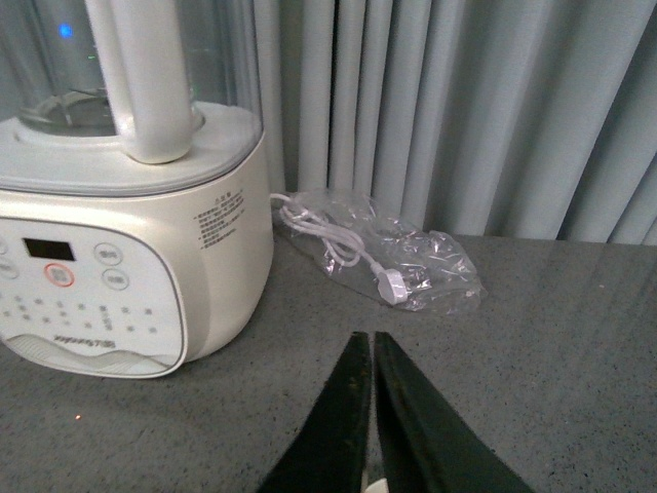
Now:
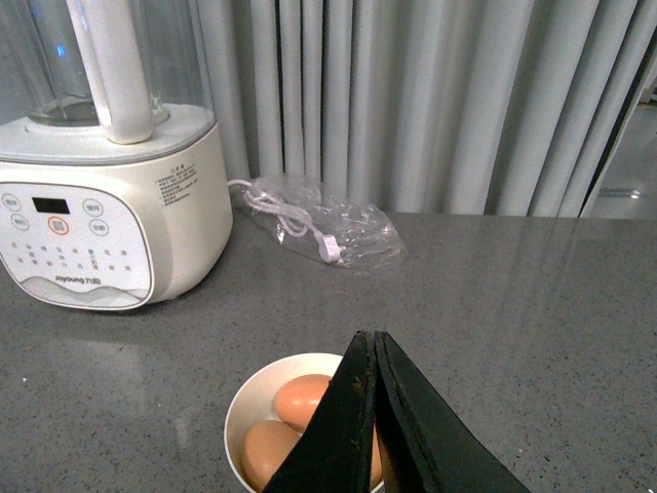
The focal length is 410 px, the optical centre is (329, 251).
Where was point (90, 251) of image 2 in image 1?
[103, 307]
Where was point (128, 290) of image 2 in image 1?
[152, 355]
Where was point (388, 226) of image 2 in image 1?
[463, 260]
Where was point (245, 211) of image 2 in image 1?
[282, 230]
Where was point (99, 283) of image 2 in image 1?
[112, 347]
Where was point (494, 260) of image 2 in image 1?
[588, 303]
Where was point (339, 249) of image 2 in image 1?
[407, 289]
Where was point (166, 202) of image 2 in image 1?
[207, 244]
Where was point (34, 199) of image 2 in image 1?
[26, 240]
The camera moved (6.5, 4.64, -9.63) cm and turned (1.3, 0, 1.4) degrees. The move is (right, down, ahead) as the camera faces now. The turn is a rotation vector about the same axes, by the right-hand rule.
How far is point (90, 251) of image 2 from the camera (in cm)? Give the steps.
Same point in image 1: (103, 307)
Lens distortion: small
Corrected for the turn = (103, 307) rotated by (-1.3, 0, -1.4) degrees = (104, 322)
Shift in y = 322 - 251 = 71 px
Pixels from centre = 322 - 251 = 71 px
Depth = (focal length * move down - pixels from centre * move ahead) / shift = (410 * 4.64 - 71 * (-9.63)) / 71 = (1902.4 - (-683.73)) / 71 = 2586.13 / 71 = 36.4 cm
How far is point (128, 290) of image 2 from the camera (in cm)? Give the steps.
Same point in image 1: (152, 355)
Lens distortion: small
Corrected for the turn = (152, 355) rotated by (-1.3, 0, -1.4) degrees = (154, 369)
Shift in y = 369 - 290 = 79 px
Pixels from centre = 369 - 251 = 118 px
Depth = (focal length * move down - pixels from centre * move ahead) / shift = (410 * 4.64 - 118 * (-9.63)) / 79 = (1902.4 - (-1136.34)) / 79 = 3038.74 / 79 = 38.5 cm
